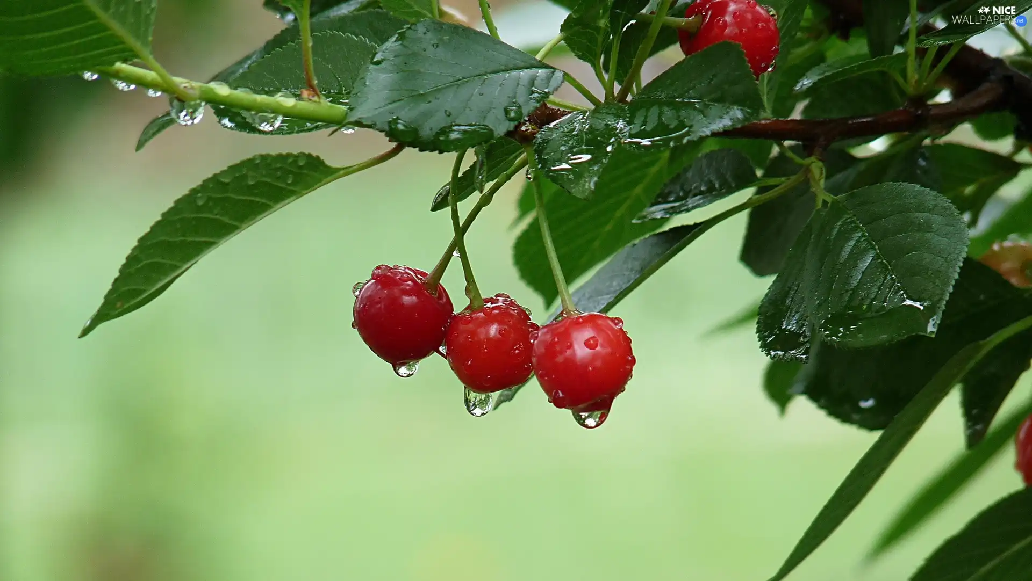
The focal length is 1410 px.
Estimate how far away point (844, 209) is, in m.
0.277
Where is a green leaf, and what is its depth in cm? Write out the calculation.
Position in the image: (207, 224)
Endpoints: (79, 335), (309, 153)
Span in pixels = √((309 - 79)² + (335 - 153)²) = 293 px
Actual span ≈ 5.3 cm
Depth = focal length × actual span / span in pixels = 1410 × 5.3 / 293 = 25.5 cm
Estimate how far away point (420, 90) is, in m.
0.234
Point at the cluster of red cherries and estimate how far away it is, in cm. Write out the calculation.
Position in the image: (494, 343)
Endpoints: (356, 306), (629, 380)
Span in pixels = √((629 - 356)² + (380 - 306)²) = 283 px
Actual span ≈ 5.5 cm
Depth = focal length × actual span / span in pixels = 1410 × 5.5 / 283 = 27.4 cm
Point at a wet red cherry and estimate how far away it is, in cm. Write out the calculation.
Position in the image: (583, 364)
Endpoints: (580, 314), (587, 427)
Span in pixels = √((587 - 580)² + (427 - 314)²) = 113 px
Actual span ≈ 2.1 cm
Depth = focal length × actual span / span in pixels = 1410 × 2.1 / 113 = 26.2 cm
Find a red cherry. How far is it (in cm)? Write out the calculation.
Position in the image: (400, 316)
Endpoints: (378, 266), (420, 358)
Span in pixels = √((420 - 378)² + (358 - 266)²) = 101 px
Actual span ≈ 2.0 cm
Depth = focal length × actual span / span in pixels = 1410 × 2.0 / 101 = 27.9 cm
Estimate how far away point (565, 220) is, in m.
0.371
